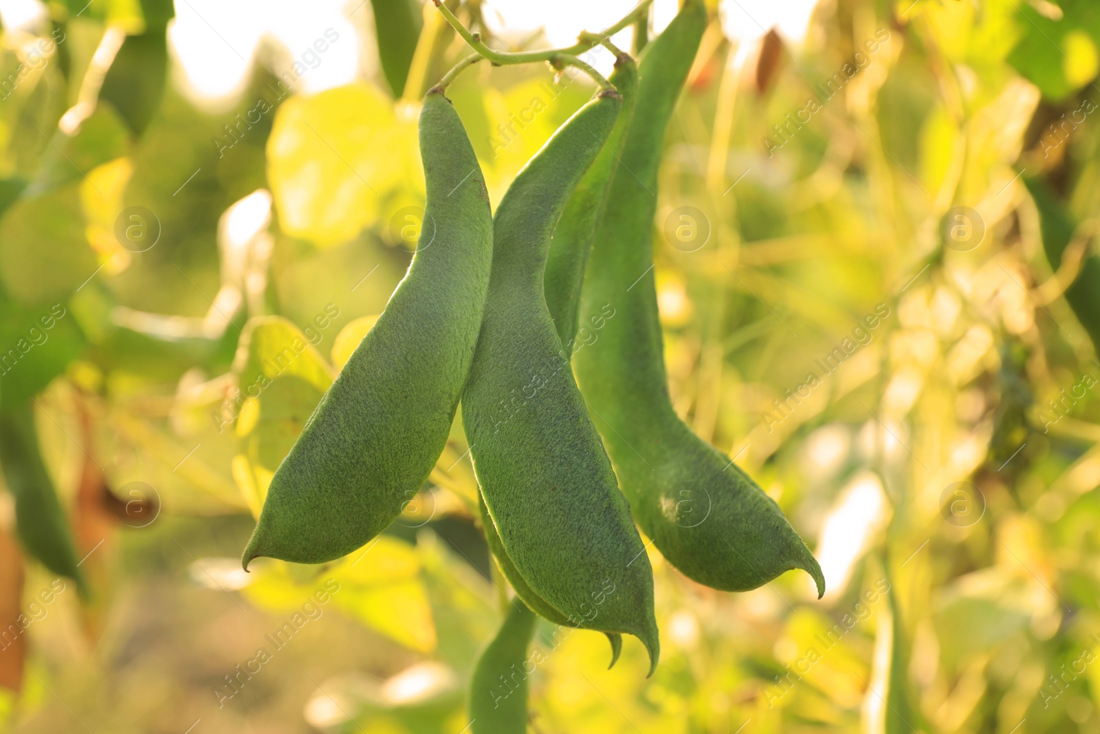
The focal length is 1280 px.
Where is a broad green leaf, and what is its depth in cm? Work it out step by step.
Position in the image: (280, 354)
Opposite edges: (241, 341), (331, 372)
Size in the image = sqrt((331 - 241)^2 + (372 - 341)^2) = 95 px
Real size: about 2.6 cm
Depth = focal length * real size / size in the image = 1280 * 2.6 / 95 = 35.0 cm
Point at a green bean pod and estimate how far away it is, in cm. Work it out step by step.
Position in the image: (550, 413)
Opposite edges: (528, 162), (581, 624)
Size in the image = sqrt((581 - 528)^2 + (624 - 162)^2) = 465 px
Real size: about 9.3 cm
Depth = focal length * real size / size in the image = 1280 * 9.3 / 465 = 25.6 cm
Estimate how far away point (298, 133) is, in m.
0.441
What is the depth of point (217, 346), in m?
0.460
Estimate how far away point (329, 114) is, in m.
0.440
